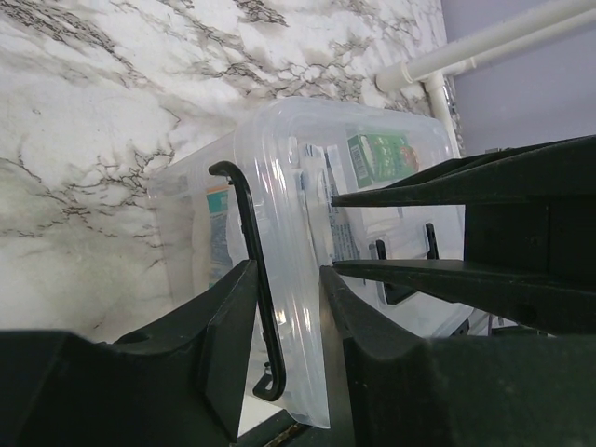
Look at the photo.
Operator: Looking at this frame, should the TCP go left to align with the green packet at 382,157?
Robot: no
Operator: After a 270mm push forward along its pointing axis, is the end effector still shy of the green packet at 382,157?
Robot: no
